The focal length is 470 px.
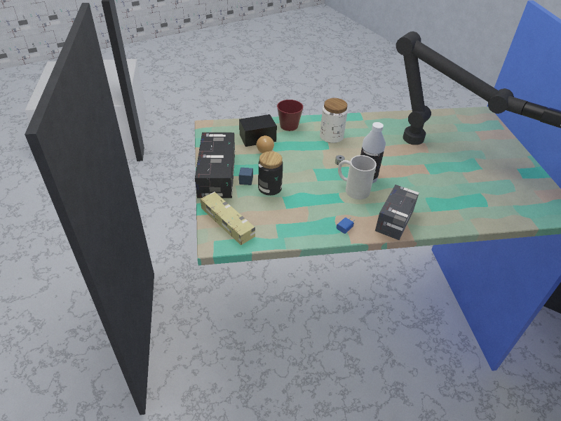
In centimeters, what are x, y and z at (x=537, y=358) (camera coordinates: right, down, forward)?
(106.5, 61.5, 193.3)

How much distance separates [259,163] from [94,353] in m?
1.147

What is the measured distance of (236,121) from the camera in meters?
1.638

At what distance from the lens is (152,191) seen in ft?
8.517

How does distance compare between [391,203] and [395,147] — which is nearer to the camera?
[391,203]

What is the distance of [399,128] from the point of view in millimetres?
1645

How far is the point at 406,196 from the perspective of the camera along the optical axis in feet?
4.174

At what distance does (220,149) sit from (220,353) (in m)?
0.921

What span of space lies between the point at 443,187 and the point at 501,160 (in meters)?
0.272

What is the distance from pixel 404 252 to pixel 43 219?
1853 millimetres

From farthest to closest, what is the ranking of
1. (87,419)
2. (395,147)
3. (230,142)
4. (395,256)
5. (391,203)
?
(395,256), (87,419), (395,147), (230,142), (391,203)

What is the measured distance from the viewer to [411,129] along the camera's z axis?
5.101ft

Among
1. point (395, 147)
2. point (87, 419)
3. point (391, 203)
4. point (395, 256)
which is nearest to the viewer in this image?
point (391, 203)

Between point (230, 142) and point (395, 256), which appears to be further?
point (395, 256)

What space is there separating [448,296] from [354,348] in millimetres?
541

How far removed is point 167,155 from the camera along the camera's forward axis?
9.318 ft

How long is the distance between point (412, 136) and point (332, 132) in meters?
0.270

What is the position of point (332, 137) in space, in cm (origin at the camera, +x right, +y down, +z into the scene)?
(17.2, -24.2, 154.0)

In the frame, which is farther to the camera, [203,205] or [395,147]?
[395,147]

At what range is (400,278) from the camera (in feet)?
7.259

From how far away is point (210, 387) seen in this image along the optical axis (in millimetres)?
1795

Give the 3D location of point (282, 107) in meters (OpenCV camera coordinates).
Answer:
(0.008, -0.355, 1.613)

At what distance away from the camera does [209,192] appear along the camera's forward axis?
1.330 m
